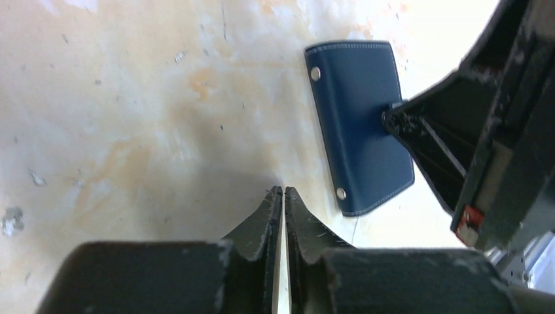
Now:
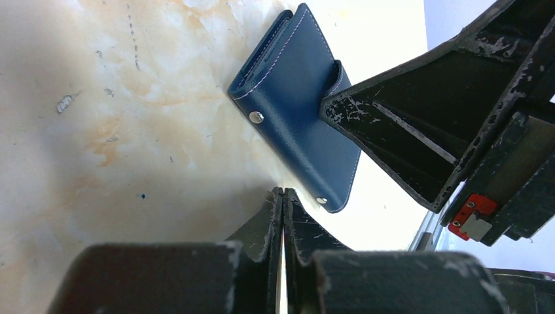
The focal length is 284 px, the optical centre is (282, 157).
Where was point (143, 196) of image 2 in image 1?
[222, 127]
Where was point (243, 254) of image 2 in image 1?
on the gripper
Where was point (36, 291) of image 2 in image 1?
[155, 170]
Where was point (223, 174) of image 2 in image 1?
[282, 125]
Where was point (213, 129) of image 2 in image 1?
[276, 89]
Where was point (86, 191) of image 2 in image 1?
[186, 114]
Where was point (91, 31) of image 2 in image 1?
[198, 12]
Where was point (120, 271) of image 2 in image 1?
on the gripper
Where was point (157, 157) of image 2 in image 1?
[233, 102]
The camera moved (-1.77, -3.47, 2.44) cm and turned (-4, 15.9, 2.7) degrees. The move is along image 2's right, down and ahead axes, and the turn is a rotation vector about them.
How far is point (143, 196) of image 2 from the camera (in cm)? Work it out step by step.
In image 1: (222, 127)
Lens distortion: small
With the camera's turn undone = (222, 127) rotated by (4, -15.9, -2.7) degrees = (129, 108)
Shift in y = 108 - 196 = -88 px
Pixels from centre = 108 - 157 = -49 px
Depth = (focal length * move down - pixels from centre * move ahead) / shift = (284 * (-3.47) - (-49) * 2.44) / (-88) = (-985.48 - (-119.56)) / (-88) = -865.92 / (-88) = 9.8 cm
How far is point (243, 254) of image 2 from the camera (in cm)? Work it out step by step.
In image 1: it moves with the camera, so can't triangulate
Depth ≈ 3.6 cm
